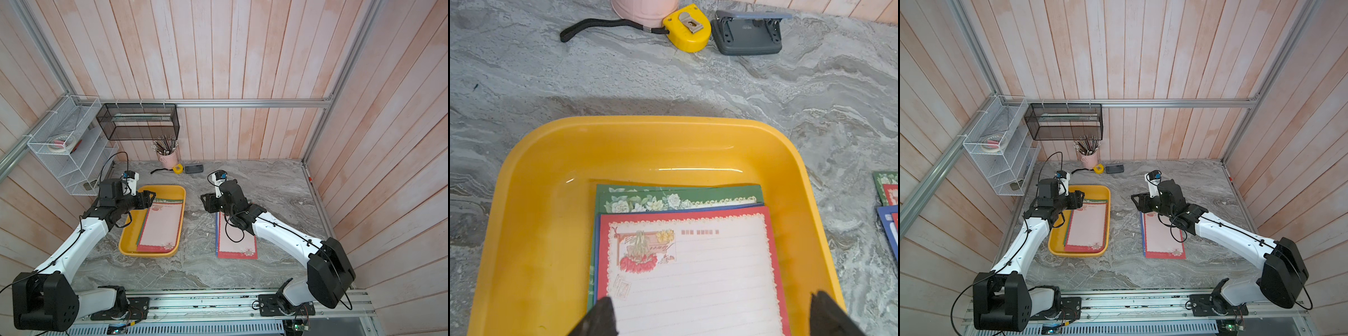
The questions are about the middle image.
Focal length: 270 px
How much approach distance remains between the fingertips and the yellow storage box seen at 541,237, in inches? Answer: 4.3in more.
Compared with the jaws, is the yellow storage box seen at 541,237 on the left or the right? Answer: Left, that's it.
